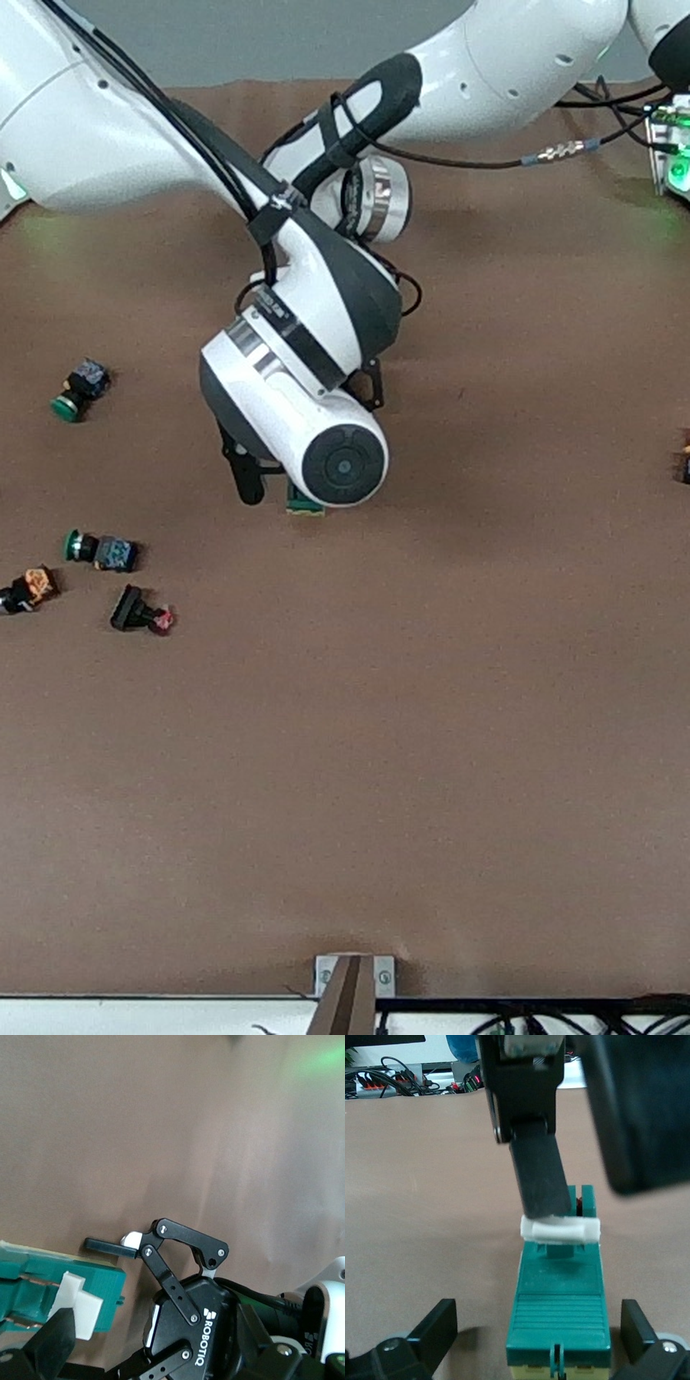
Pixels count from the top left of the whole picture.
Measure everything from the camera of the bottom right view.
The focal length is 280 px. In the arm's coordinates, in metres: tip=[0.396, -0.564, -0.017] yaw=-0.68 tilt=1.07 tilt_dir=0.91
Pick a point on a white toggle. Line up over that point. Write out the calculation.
White toggle: at (560, 1230)
Where the gripper would land: (538, 1315)
Error right in the picture ≈ 0.015 m
Error up in the picture ≈ -0.002 m
Picture right, in the arm's axes = (cos(yaw), sin(yaw)) = (cos(-0.68), sin(-0.68)) = (0.778, -0.629)
Picture up, in the arm's axes = (-sin(yaw), cos(yaw)) = (0.629, 0.778)
Move = error right × picture right + error up × picture up = 0.015 × (0.778, -0.629) + (-0.002) × (0.629, 0.778) = (0.010, -0.011) m
New position = tip + move = (0.396, -0.564) + (0.010, -0.011) = (0.406, -0.575) m
Distance to move = √(0.010² + (-0.011)²) = 0.015 m
Lined up before the move (within 0.02 m)? 0.015 < 0.02, so yes
